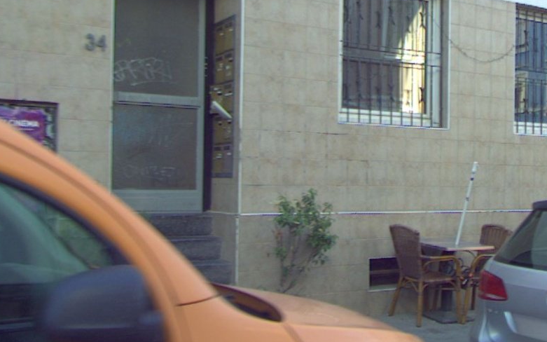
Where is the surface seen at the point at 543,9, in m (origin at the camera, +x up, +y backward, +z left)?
(1.93, -8.49, -3.35)

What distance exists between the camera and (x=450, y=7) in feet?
24.4

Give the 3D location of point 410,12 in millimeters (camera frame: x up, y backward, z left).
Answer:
(1670, -7513, -1510)

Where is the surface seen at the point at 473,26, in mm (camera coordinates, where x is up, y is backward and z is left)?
(1550, -7617, -2227)

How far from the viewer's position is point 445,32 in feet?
24.5

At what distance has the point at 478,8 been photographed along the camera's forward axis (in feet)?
25.0

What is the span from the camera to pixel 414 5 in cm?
744

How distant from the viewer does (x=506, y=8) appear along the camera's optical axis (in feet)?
25.8

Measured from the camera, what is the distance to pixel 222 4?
662 centimetres

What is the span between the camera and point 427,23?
752cm

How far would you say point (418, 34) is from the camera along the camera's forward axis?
760cm

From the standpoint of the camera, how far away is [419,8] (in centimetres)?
759
